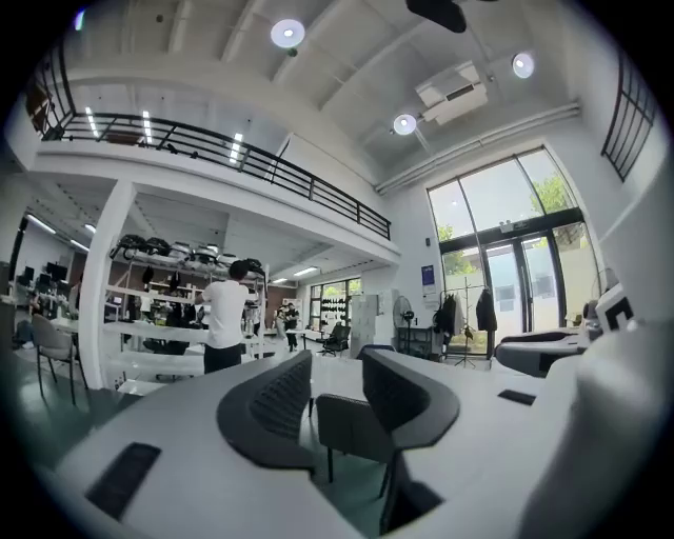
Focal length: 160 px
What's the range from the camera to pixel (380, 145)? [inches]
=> The camera is 159.8 in from pixel (380, 145).
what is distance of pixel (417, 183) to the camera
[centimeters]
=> 421.4 cm from the camera.
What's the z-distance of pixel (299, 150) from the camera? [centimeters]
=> I'd estimate 312.1 cm.
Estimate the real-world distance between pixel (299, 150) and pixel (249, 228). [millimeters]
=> Somewhere around 2178 mm.
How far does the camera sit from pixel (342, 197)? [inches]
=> 143.5 in.
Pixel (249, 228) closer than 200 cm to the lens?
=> no
